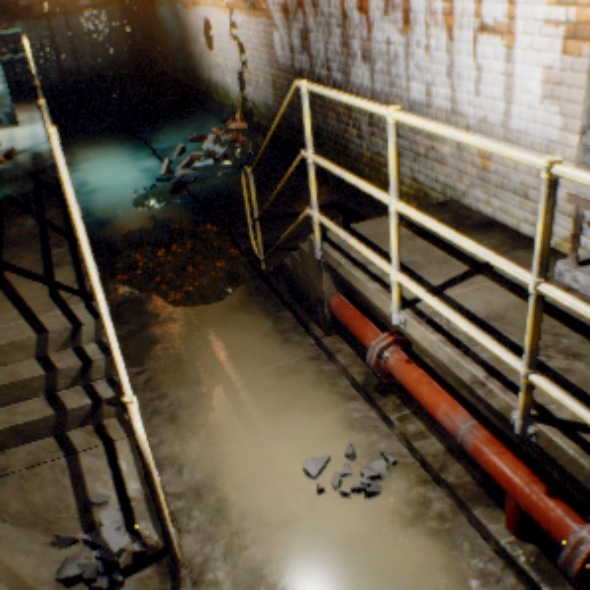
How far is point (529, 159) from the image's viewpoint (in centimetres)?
259

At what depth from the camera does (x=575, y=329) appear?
146 inches

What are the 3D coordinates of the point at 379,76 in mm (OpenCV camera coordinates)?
(828, -2130, 6495)

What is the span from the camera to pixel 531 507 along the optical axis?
320 cm

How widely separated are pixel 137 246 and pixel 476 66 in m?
4.55

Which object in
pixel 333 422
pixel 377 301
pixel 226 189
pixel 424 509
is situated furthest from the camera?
pixel 226 189

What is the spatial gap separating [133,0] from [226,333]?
14178 millimetres

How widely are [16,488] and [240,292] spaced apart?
3467mm

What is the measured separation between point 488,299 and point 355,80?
375 cm

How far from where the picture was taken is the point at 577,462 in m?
2.78

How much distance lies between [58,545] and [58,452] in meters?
0.59

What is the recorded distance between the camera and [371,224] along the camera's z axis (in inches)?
216

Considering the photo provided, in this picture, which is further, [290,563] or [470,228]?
[470,228]

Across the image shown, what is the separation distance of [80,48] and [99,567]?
16.7 m

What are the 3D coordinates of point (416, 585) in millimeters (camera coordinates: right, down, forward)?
(671, 1608, 3379)

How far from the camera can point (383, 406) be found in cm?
462

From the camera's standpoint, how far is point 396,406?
4.60 m

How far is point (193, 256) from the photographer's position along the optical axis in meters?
7.47

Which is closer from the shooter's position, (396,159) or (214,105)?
(396,159)

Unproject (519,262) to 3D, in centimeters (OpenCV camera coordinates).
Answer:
(159, -21, 455)

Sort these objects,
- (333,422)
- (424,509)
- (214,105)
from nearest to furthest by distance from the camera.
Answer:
(424,509), (333,422), (214,105)

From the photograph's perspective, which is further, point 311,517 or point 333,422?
point 333,422

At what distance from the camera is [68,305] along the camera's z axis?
4678mm
